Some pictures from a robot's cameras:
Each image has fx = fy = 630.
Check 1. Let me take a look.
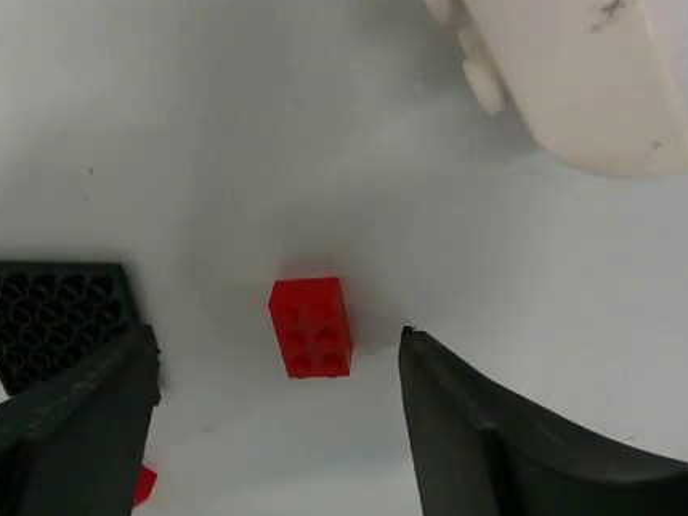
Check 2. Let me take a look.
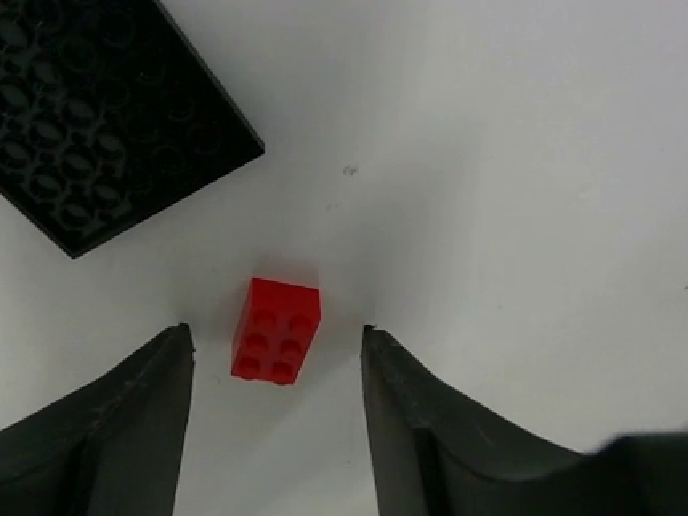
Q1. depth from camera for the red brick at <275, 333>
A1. Approx. 14.1 centimetres.

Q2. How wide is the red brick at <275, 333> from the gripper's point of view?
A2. Approx. 1.7 centimetres.

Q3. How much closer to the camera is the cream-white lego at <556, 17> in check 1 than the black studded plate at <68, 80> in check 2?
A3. 2.8 centimetres.

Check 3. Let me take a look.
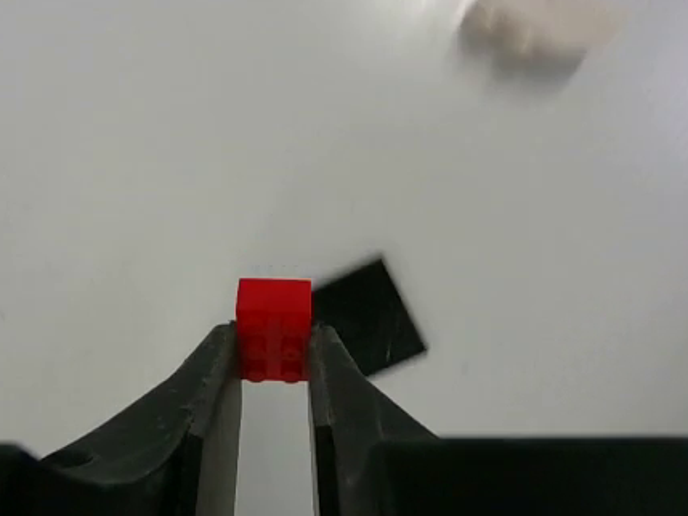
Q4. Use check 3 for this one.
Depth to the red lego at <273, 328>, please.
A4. Approx. 13.5 centimetres.

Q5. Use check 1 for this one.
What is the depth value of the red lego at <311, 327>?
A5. Approx. 14.9 centimetres.

